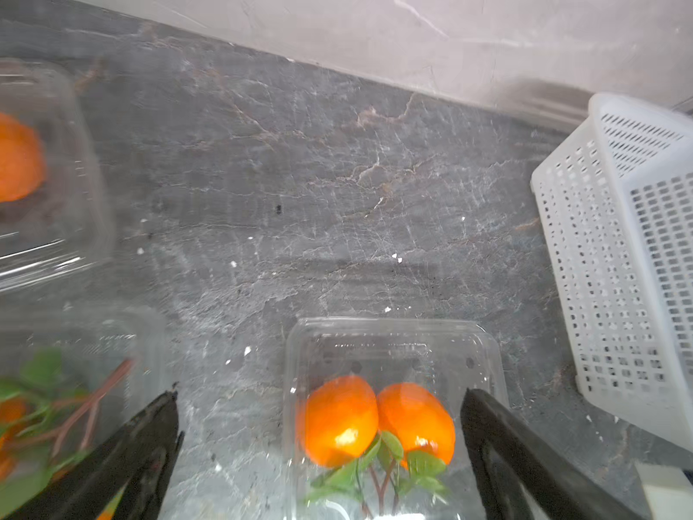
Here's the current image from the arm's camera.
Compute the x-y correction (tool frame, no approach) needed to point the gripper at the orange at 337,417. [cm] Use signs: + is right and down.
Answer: (1.0, 9.7)
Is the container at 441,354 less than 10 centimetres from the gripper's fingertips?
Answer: Nope.
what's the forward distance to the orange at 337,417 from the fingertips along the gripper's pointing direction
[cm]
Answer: 6.6
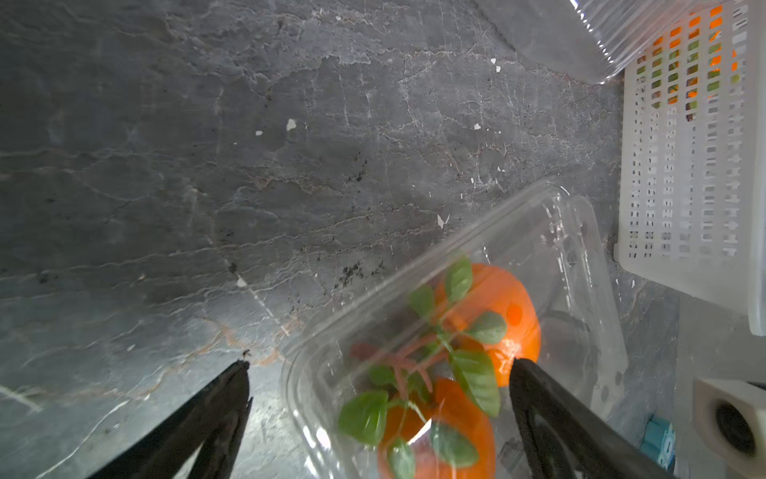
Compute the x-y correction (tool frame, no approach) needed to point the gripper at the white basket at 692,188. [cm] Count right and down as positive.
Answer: (29.0, -0.7)
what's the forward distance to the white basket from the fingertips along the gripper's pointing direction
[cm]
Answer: 17.5
